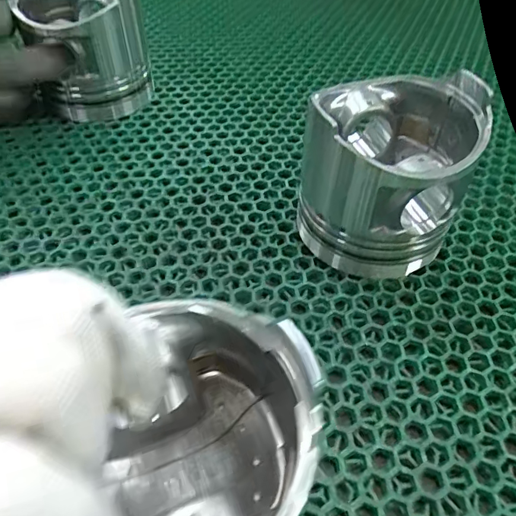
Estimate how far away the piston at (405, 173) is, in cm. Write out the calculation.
Opposite edges: (393, 75), (393, 278)
Physical span ~ 11.3 cm
Apparent span = 278 - 75 = 203 px
Focal length ~ 470 px
Depth = focal length * physical span / apparent span = 470 * 11.3 / 203 = 26.2 cm
